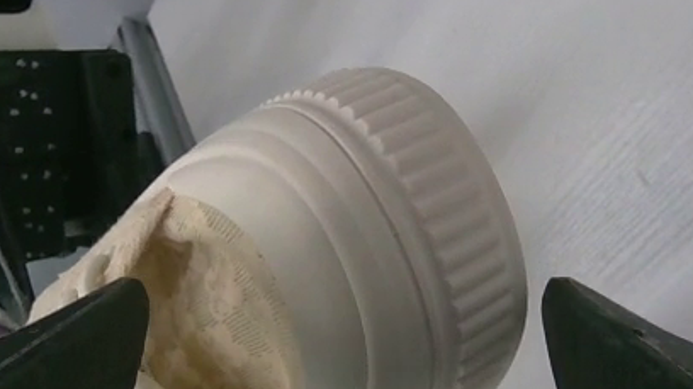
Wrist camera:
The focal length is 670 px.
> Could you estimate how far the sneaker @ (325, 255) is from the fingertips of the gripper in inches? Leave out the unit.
0.8
